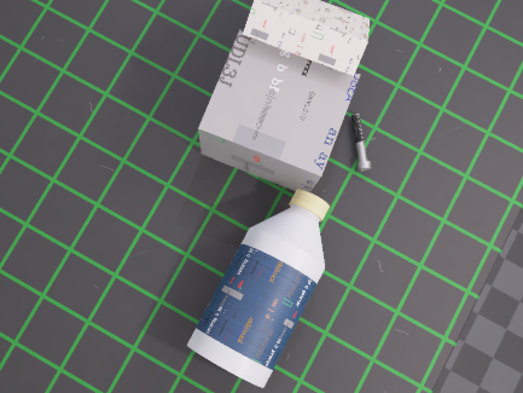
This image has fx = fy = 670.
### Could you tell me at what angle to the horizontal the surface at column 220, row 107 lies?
0°

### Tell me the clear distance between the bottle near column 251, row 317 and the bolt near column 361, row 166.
51 mm

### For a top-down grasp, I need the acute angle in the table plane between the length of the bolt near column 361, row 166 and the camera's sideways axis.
83°

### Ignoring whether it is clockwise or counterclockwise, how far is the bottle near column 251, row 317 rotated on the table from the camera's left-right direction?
62°

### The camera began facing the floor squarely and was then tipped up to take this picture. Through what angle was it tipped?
11°

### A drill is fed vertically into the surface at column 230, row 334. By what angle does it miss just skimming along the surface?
74°

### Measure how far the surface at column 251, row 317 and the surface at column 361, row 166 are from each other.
169 mm

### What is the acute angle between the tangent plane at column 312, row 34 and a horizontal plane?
35°

